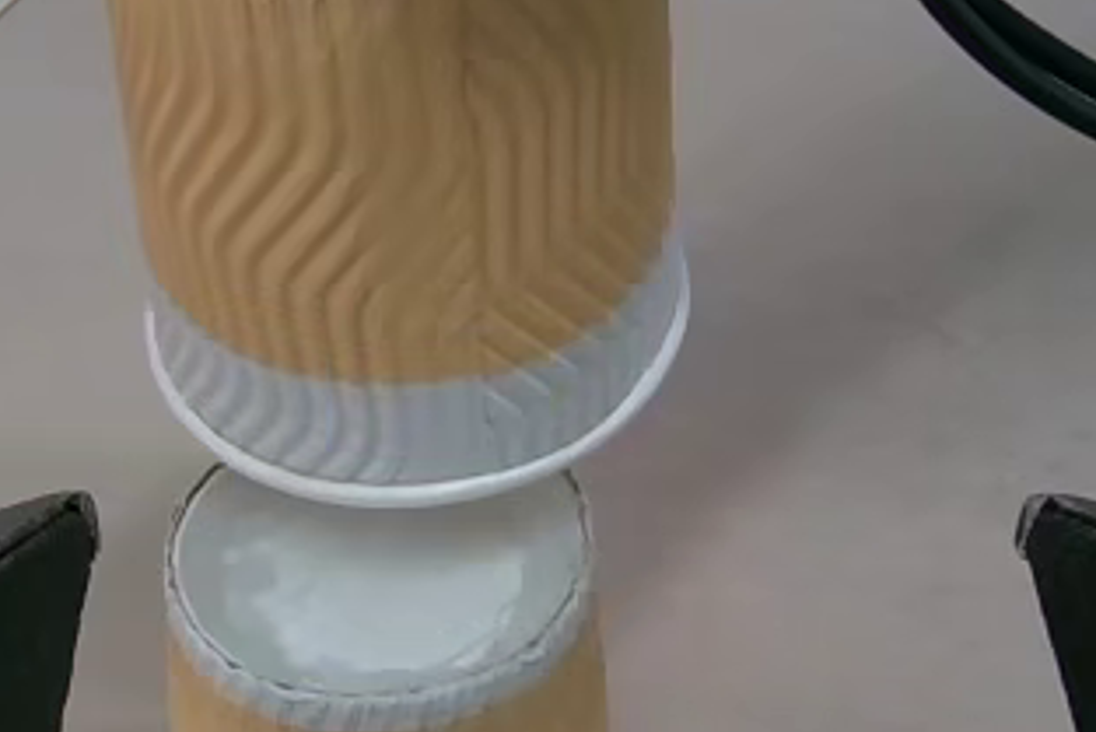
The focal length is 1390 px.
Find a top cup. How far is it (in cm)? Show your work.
Pixel: (404, 155)
Edge pixels: (119, 77), (668, 7)
Size in the image = sqrt((668 - 119)^2 + (77 - 7)^2) = 553 px
Real size: about 5.2 cm
Depth = focal length * real size / size in the image = 1390 * 5.2 / 553 = 13.1 cm
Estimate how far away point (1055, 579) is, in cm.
9.4
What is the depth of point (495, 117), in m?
0.122
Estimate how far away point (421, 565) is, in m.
0.158
